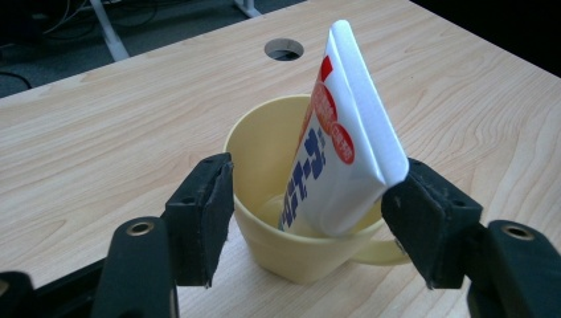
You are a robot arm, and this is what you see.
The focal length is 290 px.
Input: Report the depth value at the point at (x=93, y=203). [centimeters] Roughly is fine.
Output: Around 23 centimeters.
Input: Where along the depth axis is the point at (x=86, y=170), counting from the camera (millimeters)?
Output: Depth: 243 millimeters.
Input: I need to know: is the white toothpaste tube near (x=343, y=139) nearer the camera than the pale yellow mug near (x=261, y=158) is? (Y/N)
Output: Y
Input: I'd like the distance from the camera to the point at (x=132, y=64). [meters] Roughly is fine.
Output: Roughly 0.33 meters from the viewpoint.
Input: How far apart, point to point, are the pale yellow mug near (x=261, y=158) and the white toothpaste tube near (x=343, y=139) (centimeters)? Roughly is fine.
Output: Roughly 11 centimeters in a straight line.
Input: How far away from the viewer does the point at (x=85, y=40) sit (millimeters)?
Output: 1421 millimeters, roughly.
